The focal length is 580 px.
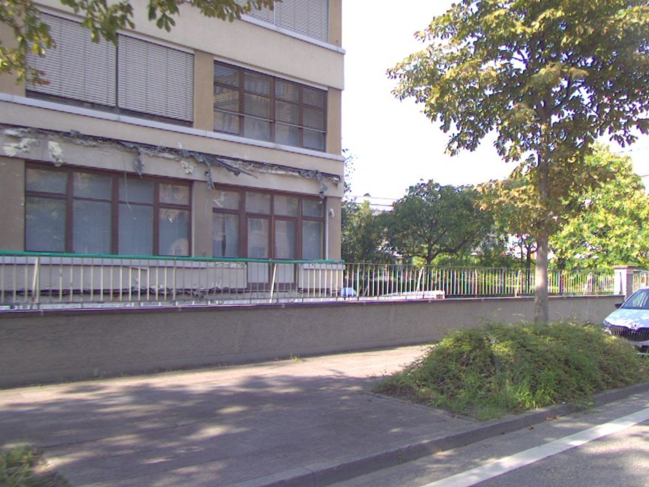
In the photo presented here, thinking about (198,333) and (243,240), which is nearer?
(198,333)

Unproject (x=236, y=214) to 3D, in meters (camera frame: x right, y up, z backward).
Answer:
(-3.16, 0.98, -20.92)

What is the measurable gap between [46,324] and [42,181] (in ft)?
34.0

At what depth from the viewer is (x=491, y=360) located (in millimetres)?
7432

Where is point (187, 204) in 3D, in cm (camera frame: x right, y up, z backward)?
(-454, 122, -1941)

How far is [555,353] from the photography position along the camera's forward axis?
7.66m

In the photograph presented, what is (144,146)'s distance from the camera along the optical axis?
18.3 meters

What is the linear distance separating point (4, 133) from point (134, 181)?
395cm

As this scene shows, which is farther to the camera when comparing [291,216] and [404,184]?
[404,184]

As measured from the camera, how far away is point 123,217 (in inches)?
723

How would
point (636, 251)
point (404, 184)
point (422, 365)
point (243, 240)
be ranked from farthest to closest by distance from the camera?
point (404, 184) > point (636, 251) > point (243, 240) > point (422, 365)

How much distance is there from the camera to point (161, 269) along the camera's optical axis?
18.5m

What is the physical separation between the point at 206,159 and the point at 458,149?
432 inches

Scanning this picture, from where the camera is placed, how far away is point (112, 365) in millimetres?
8457

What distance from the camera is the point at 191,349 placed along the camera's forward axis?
9.25m

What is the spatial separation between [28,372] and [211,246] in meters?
12.3

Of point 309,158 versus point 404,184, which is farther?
point 404,184

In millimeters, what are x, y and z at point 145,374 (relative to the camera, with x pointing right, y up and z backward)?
(-2613, -1831, -8416)

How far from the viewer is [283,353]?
10404mm

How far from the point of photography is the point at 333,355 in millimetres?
10617

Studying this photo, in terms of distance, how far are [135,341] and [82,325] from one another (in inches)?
32.0

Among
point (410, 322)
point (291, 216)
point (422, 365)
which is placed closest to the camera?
point (422, 365)

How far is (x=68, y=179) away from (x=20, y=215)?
168 centimetres
